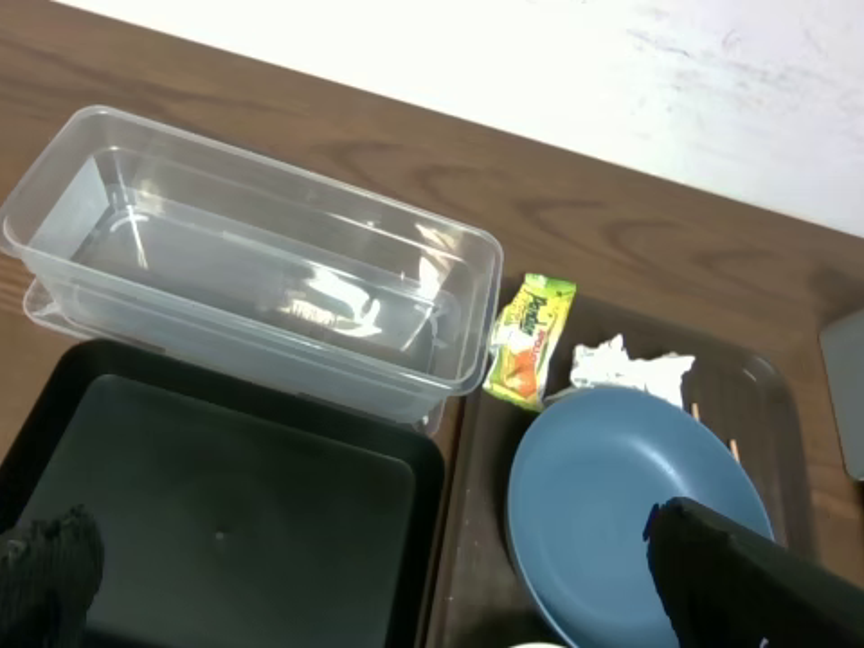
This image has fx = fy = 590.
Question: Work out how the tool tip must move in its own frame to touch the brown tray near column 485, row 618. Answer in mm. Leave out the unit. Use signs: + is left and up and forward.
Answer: -77, -280, 196

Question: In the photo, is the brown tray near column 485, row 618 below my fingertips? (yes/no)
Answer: Yes.

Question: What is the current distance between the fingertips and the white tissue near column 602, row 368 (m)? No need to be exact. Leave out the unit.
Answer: 0.43

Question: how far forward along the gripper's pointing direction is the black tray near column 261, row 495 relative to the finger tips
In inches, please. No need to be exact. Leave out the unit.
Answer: 9

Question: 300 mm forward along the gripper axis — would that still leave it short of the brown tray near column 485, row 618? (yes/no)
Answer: No.

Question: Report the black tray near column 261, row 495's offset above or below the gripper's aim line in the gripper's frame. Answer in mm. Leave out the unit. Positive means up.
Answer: -211

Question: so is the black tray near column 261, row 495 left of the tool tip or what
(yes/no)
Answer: Yes.

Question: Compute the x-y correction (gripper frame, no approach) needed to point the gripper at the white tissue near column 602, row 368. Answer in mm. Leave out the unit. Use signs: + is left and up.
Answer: -191, -173

